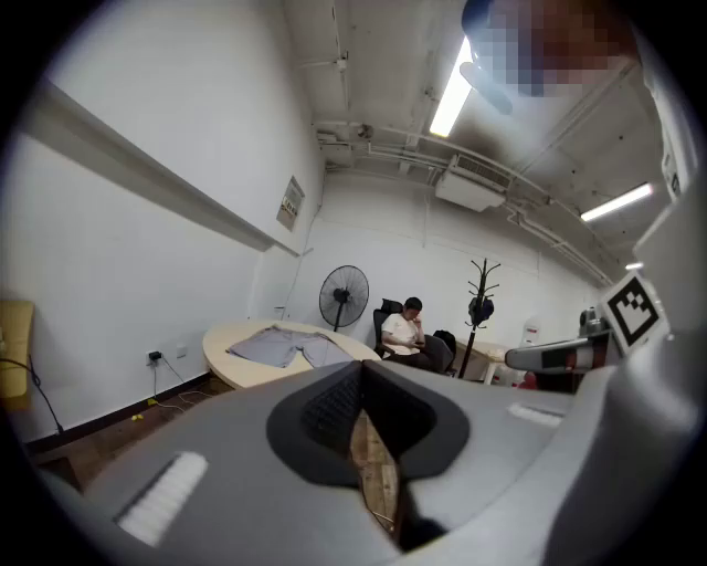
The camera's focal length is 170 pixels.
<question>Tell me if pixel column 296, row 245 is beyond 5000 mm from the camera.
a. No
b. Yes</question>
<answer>a</answer>
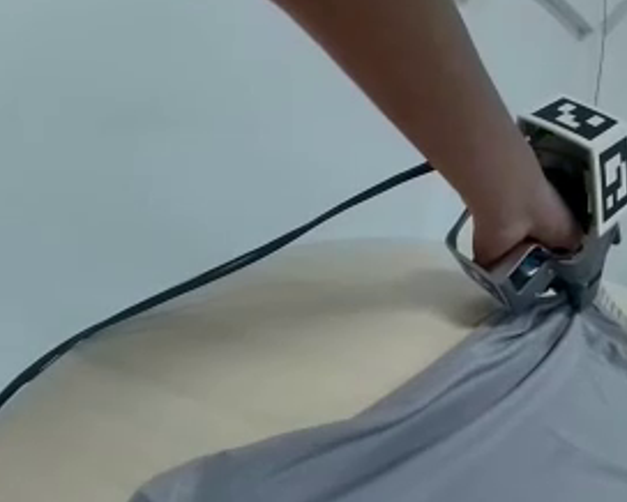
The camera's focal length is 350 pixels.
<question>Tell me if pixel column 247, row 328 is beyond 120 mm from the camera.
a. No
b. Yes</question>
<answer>b</answer>
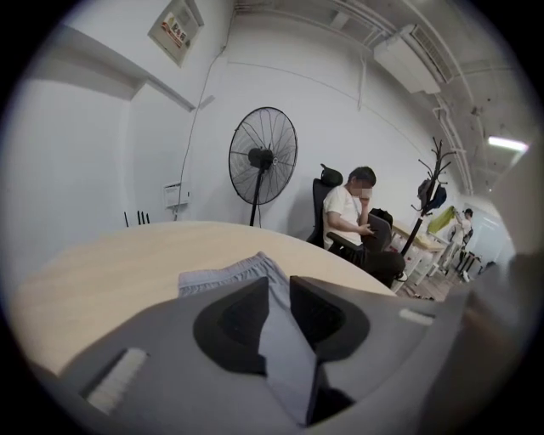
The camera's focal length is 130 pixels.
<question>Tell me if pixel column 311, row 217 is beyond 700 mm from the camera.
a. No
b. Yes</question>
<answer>b</answer>
